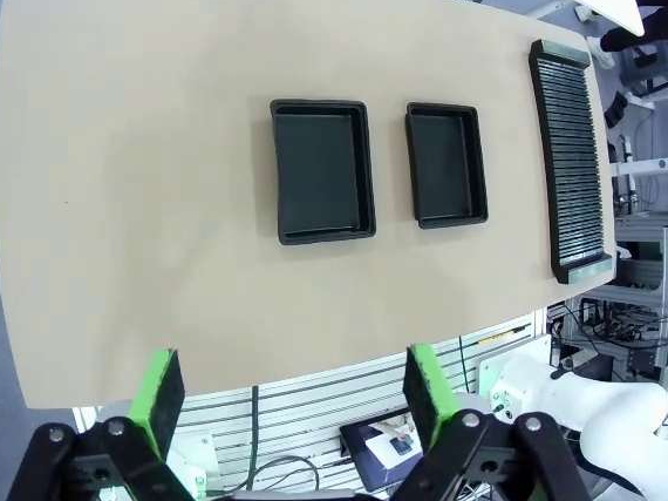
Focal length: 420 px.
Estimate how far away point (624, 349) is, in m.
1.436
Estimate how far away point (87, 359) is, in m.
0.495
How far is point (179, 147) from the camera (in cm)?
52.9
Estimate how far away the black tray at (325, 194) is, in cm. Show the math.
Physical size ≈ 12.7 cm
Edge pixels: (278, 172), (369, 167)
Apparent size = √((369 − 278)² + (172 − 167)²) = 91 px
Distance = focal length × physical size / apparent size = 420 × 12.7 / 91 = 58.6 cm
